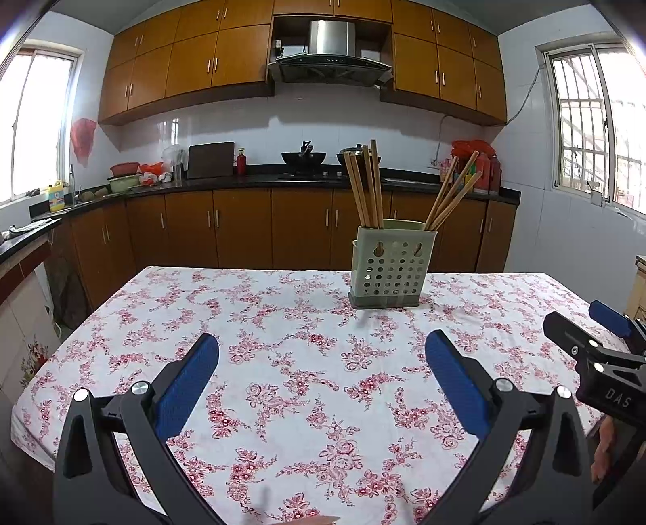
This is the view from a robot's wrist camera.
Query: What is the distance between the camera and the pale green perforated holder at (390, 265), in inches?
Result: I'd say 15.5 in.
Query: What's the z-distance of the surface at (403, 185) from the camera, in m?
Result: Somewhere near 1.500 m.
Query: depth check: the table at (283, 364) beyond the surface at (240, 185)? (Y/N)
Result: N
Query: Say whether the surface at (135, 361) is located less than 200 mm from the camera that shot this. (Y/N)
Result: N
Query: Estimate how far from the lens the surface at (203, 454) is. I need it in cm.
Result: It's 15.9 cm away.
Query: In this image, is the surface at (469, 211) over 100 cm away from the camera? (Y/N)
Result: Y
